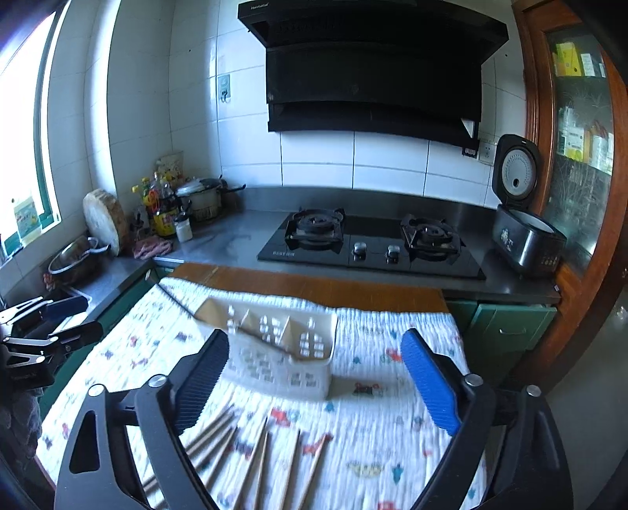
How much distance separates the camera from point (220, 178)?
approx. 95.0 cm
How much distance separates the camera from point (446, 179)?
approx. 91.9 cm
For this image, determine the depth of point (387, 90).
approx. 70.7 cm
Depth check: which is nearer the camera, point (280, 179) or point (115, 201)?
point (115, 201)
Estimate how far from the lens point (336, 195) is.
approx. 105.4 cm
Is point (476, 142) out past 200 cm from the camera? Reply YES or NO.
NO
